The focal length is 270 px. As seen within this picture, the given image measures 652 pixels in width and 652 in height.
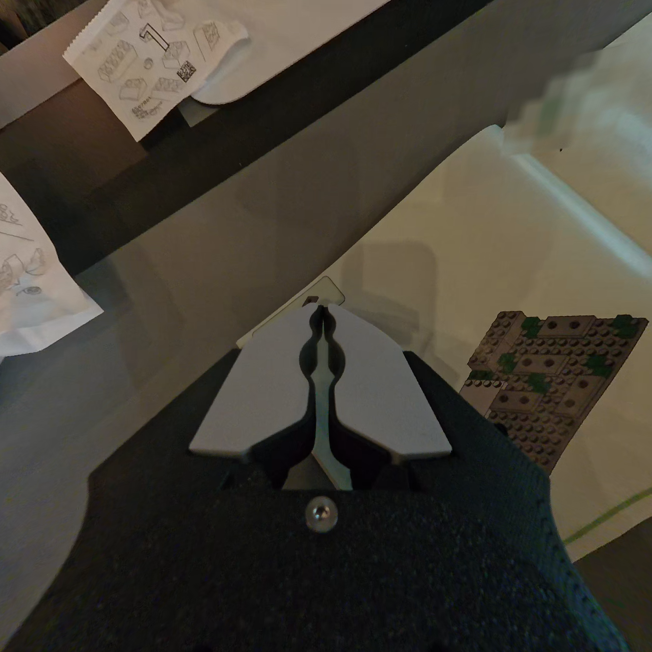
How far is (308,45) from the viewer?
178 millimetres

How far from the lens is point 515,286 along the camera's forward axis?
0.424 ft

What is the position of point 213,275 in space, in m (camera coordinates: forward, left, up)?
(0.163, 0.067, 0.030)

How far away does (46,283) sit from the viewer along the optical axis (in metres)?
0.140

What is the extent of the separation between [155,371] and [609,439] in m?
0.227

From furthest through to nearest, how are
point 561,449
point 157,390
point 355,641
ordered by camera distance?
point 157,390 > point 561,449 > point 355,641

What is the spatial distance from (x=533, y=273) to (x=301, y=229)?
0.398 feet

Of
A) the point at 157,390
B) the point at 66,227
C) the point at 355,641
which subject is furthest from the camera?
the point at 66,227

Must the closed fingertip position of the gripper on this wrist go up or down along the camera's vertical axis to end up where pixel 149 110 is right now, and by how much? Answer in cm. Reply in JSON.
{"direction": "up", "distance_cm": 13.4}

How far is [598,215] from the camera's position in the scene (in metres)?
0.134

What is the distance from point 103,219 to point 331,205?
0.486ft

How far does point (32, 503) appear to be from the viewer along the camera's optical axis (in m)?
0.152

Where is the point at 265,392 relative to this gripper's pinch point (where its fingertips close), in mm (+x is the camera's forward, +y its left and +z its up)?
(-65, 16, -28)

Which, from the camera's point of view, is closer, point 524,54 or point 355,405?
point 355,405

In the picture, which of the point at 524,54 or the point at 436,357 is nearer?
the point at 436,357

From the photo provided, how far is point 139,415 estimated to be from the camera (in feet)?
0.506

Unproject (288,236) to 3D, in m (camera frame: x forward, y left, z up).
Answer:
(0.162, 0.022, 0.053)

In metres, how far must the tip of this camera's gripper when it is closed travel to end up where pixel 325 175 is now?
0.085

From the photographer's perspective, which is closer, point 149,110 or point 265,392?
point 265,392

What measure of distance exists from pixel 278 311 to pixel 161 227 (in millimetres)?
95

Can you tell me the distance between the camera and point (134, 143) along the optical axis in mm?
184

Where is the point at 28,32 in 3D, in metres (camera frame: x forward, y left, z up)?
(1.201, 1.306, 1.287)

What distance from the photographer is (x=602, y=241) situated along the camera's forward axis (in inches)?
4.98

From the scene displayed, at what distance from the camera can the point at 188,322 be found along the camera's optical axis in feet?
0.526

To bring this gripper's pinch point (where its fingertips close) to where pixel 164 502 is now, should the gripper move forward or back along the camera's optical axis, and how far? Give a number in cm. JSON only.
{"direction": "back", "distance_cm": 9.0}

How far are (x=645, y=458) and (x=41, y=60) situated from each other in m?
0.440

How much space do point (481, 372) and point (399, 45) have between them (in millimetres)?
207
